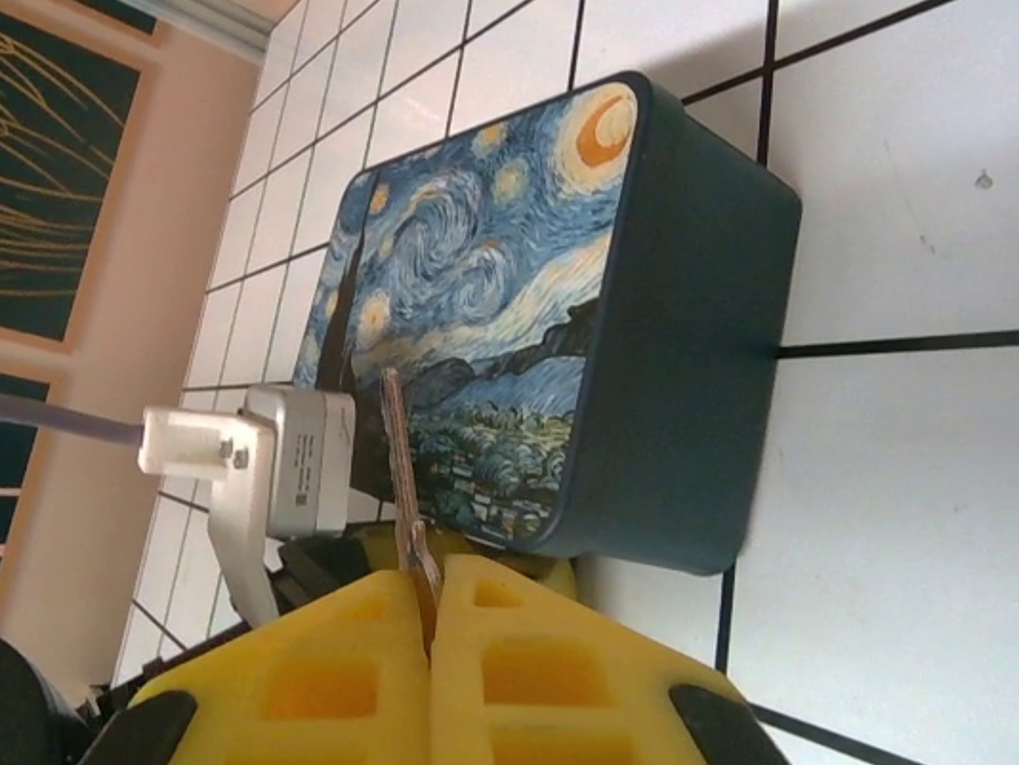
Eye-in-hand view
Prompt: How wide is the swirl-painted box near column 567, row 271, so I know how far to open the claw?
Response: 126 mm.

